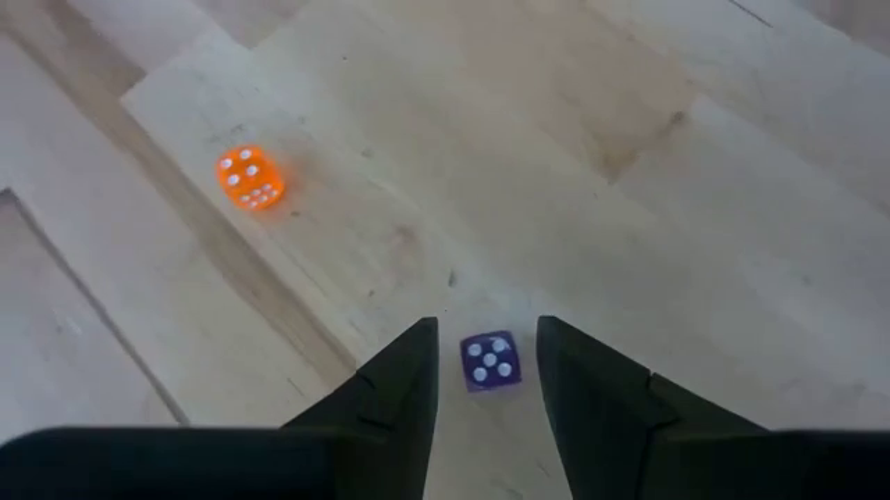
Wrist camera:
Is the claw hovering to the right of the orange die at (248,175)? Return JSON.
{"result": true}
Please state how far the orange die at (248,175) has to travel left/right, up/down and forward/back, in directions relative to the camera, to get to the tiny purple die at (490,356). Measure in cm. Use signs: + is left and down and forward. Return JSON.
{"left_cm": -6.9, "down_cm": 4.9, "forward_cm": -1.2}
